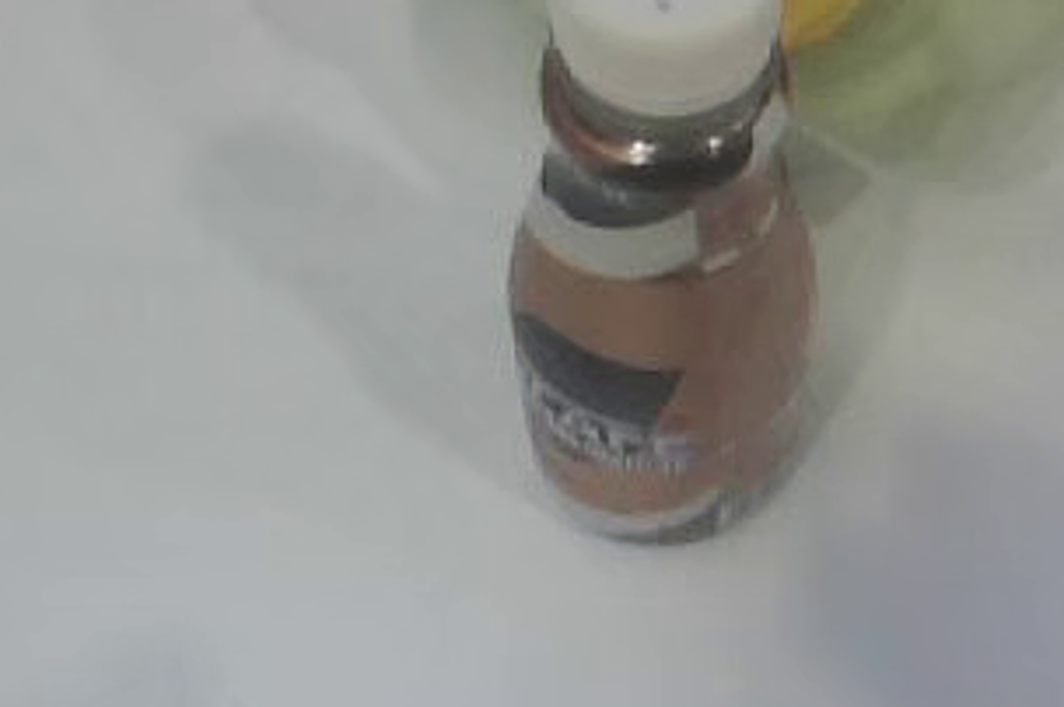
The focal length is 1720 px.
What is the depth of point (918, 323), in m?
0.397
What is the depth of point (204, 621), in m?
0.363
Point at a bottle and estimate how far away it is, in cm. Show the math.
Location: (663, 260)
Endpoints: (530, 204), (796, 204)
Size in pixels = 796 - 530 = 266 px
Real size ≈ 4.4 cm
Distance = focal length * real size / size in pixels = 1720 * 4.4 / 266 = 28.5 cm
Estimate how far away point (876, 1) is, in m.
0.429
